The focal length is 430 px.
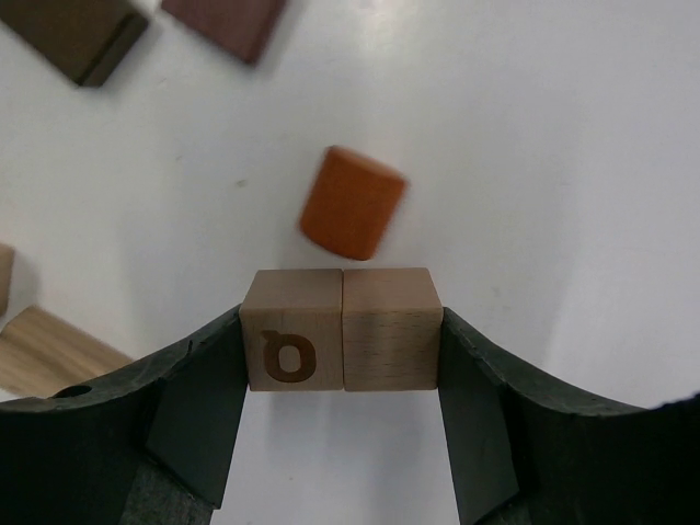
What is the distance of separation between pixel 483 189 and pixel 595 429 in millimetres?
127

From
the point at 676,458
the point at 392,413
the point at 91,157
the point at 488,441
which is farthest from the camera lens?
the point at 392,413

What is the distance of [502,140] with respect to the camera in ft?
0.507

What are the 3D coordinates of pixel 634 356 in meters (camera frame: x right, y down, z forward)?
(0.132, 0.044, 0.195)

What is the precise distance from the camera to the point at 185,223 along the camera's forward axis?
0.161m

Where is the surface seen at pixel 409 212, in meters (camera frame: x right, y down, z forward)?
(0.023, -0.019, 0.163)

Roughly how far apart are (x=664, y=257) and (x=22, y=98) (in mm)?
247

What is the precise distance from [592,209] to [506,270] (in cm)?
4.0

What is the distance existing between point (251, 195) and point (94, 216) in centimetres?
5.8

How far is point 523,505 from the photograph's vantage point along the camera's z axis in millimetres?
70

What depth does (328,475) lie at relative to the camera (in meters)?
0.214

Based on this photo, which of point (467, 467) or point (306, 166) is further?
point (306, 166)

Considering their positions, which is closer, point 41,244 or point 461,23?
point 461,23

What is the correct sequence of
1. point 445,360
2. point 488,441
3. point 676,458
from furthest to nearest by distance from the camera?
point 445,360
point 488,441
point 676,458

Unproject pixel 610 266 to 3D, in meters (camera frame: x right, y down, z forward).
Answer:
(0.109, 0.002, 0.177)

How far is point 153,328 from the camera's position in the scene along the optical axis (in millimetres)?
177

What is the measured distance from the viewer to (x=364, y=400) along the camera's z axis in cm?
19.7

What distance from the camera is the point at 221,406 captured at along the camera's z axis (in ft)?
0.377

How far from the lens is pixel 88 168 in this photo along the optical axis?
15.2 centimetres

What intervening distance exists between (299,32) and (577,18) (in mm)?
92

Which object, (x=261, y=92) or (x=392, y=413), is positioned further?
(x=392, y=413)

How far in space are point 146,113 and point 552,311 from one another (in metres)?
0.176

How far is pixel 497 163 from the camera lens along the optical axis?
15.8 centimetres
